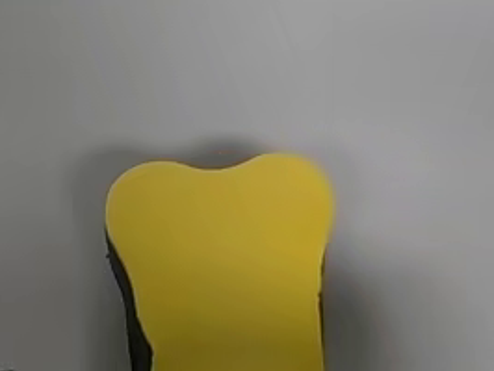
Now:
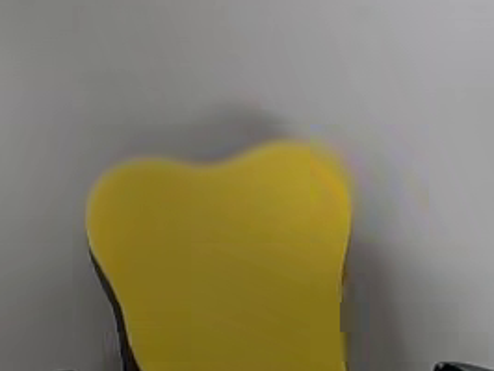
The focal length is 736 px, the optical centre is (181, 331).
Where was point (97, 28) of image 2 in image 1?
out of view
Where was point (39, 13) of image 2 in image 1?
out of view
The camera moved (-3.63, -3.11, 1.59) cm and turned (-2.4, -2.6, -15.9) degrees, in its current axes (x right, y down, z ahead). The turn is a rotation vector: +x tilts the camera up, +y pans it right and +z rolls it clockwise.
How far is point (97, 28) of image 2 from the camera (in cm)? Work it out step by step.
Same point in image 1: out of view, so can't triangulate
Estimated depth: about 11.1 cm
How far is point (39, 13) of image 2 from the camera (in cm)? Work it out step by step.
Same point in image 1: out of view, so can't triangulate
Estimated depth: about 11.0 cm
